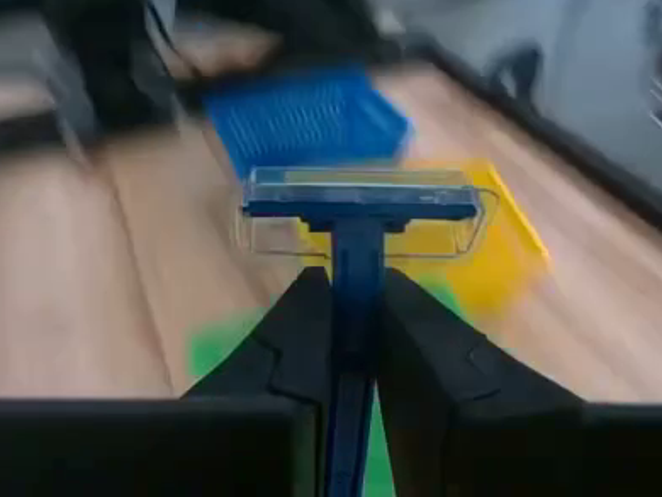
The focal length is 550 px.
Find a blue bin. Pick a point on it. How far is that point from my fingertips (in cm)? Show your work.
Where the fingertips would meet: pixel (361, 287), depth ~ 10.9 cm
Blue bin: pixel (297, 116), depth ~ 51.8 cm
Ahead = object depth - fingertip depth = 51.8 - 10.9 = 40.9 cm
Right of the fingertips ~ -2.0 cm
Down from the fingertips ~ -9.1 cm
Straight-line distance = sqrt(ahead**2 + right**2 + down**2) = sqrt(40.9**2 + (-2.0)**2 + (-9.1)**2) = 41.9 cm
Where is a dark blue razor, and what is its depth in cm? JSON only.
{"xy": [360, 214], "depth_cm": 9.7}
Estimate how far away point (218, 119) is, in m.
0.488
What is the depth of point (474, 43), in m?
2.691
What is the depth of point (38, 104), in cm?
57.7
